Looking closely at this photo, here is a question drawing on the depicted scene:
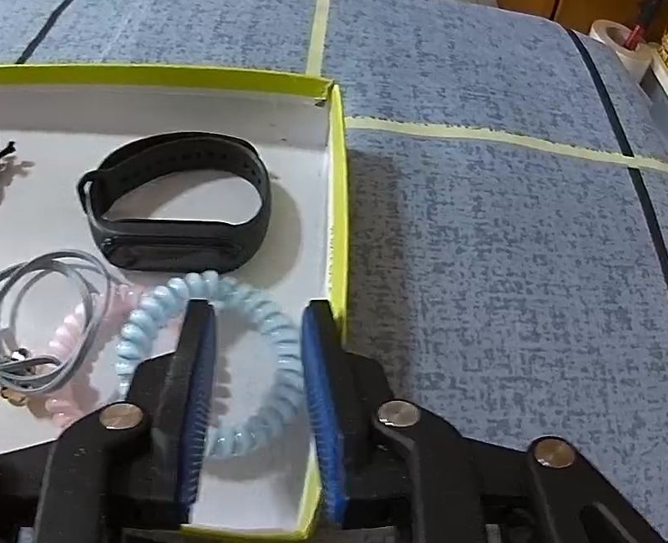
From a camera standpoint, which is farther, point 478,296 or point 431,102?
point 431,102

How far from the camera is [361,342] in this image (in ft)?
0.514

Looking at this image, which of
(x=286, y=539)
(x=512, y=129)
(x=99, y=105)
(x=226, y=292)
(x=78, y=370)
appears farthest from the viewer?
(x=512, y=129)

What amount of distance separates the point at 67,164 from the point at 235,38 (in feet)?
0.347

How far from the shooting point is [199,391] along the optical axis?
8.7 cm

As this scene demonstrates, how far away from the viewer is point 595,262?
17.9 cm

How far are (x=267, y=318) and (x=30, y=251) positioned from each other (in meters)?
0.088

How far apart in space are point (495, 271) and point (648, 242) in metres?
0.077

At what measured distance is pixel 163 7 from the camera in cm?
24.1

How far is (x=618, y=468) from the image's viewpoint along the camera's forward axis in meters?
0.138

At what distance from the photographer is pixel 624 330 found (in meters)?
0.164

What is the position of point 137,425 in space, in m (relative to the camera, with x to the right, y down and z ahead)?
(-0.029, 0.024, 0.072)

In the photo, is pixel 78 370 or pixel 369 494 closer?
pixel 369 494

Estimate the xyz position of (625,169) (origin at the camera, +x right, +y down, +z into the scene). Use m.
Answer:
(0.137, -0.041, 0.208)

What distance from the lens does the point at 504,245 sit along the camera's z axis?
0.589 feet

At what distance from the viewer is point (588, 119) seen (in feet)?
0.732

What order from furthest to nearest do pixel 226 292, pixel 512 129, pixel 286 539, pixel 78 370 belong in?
pixel 512 129 → pixel 226 292 → pixel 78 370 → pixel 286 539

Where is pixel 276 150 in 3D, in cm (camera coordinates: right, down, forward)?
(-2.2, -4.6, 19.3)

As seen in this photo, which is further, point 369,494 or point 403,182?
point 403,182

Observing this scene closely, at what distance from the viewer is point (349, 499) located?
0.068 m

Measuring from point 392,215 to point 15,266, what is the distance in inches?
5.26

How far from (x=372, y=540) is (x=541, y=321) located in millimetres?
88

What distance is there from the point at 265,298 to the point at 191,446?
81 mm
